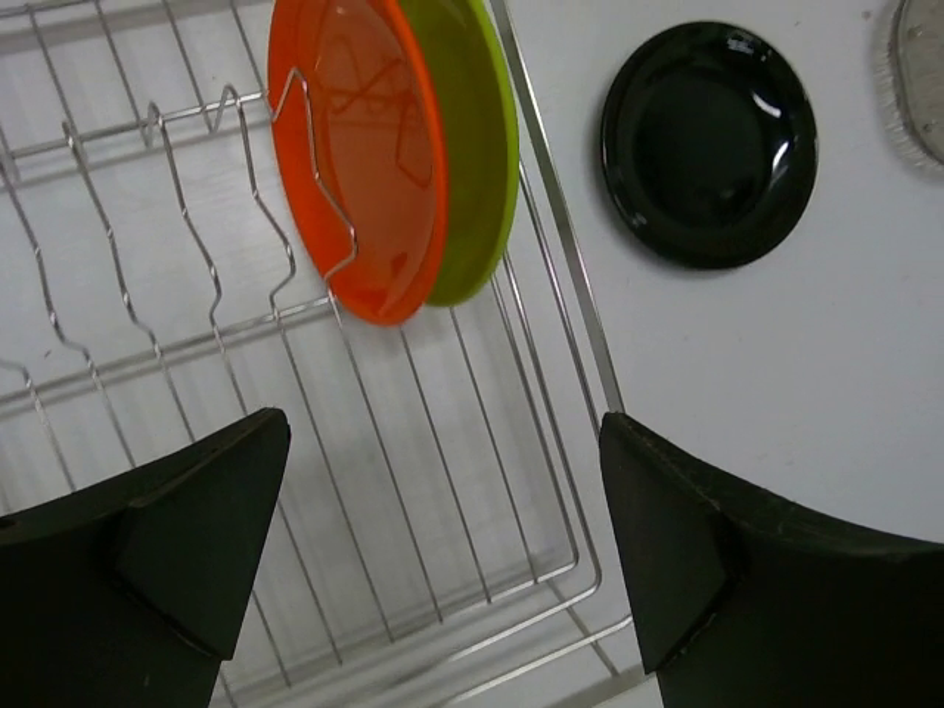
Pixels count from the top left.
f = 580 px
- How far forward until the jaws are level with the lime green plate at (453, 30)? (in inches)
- Approximately 5.3 in
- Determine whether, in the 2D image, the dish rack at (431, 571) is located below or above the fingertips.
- Below
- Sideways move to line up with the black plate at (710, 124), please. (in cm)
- 16.1 cm right
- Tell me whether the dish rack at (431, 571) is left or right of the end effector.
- Left
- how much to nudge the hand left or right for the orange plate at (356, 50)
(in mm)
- 36 mm left
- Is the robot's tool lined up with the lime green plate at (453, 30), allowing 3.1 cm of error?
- No
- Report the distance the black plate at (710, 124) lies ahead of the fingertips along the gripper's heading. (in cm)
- Approximately 26.4 cm
